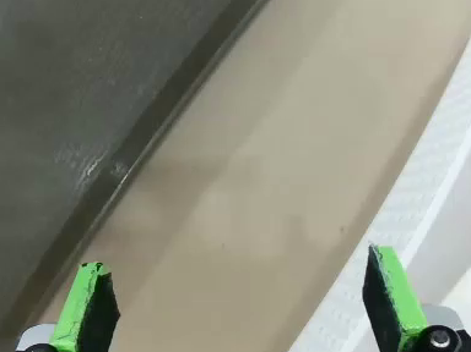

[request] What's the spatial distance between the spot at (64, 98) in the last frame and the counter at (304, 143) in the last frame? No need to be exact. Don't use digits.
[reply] Fourteen centimetres.
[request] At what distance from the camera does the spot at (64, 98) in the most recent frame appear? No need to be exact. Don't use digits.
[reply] Twenty-three centimetres.
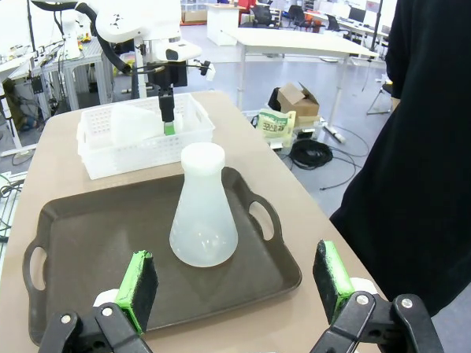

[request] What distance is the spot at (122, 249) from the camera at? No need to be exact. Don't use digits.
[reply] Forty-two centimetres.
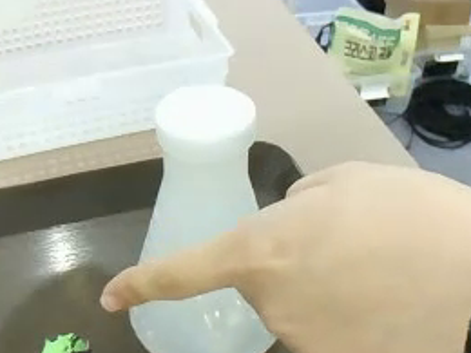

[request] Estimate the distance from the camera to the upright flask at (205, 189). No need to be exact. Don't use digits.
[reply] Thirty-four centimetres.
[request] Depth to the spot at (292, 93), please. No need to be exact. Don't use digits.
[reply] Sixty-seven centimetres.
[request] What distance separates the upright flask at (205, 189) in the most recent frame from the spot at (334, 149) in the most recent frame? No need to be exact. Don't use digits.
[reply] Twenty-eight centimetres.
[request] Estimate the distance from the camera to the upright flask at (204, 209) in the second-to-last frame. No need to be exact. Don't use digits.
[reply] Thirty-five centimetres.
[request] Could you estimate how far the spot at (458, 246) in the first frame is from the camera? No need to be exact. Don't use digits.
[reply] Twenty-seven centimetres.
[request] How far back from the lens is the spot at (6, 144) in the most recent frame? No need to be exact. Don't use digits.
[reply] Fifty-six centimetres.
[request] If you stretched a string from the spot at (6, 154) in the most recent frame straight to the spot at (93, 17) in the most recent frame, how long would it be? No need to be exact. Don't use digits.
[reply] Twenty-two centimetres.
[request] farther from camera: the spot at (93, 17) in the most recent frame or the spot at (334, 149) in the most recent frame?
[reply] The spot at (93, 17) in the most recent frame.
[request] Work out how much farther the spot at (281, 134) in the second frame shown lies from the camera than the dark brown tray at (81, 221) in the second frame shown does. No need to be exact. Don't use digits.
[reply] One hundred sixty centimetres.
